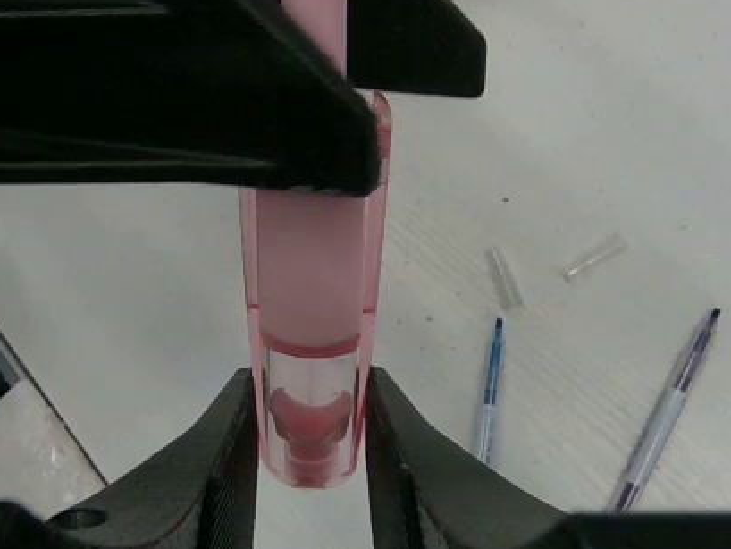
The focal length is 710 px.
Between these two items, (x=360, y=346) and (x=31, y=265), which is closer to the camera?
(x=360, y=346)

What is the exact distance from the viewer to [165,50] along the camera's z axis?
92mm

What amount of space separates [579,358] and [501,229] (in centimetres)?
7.7

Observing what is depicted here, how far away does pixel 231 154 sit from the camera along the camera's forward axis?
96 millimetres

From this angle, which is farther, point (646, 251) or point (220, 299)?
point (220, 299)

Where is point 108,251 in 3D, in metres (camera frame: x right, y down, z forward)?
(-0.156, -0.014, 0.415)

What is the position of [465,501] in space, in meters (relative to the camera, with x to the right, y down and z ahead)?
(0.011, 0.026, 0.081)

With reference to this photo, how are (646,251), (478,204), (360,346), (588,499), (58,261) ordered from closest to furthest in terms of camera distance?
(360,346)
(588,499)
(646,251)
(478,204)
(58,261)

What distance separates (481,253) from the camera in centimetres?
37.4

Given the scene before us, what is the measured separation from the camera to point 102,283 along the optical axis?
41.0 centimetres

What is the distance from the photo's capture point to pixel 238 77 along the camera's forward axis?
0.091 meters

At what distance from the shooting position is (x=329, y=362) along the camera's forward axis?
0.422ft

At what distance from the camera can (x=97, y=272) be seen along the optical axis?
1.354 feet

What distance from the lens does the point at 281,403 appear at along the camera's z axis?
133 mm

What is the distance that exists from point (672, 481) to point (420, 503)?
287mm

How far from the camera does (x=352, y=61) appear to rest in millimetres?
151

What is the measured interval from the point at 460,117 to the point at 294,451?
0.297 m

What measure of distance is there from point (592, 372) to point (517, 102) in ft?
0.502

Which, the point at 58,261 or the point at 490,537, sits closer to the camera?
the point at 490,537

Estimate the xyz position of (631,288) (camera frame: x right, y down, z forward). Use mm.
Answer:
(131, 7, 355)

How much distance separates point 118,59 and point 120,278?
0.335 m

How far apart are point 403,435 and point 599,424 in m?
0.261

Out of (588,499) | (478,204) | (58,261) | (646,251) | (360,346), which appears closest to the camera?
(360,346)
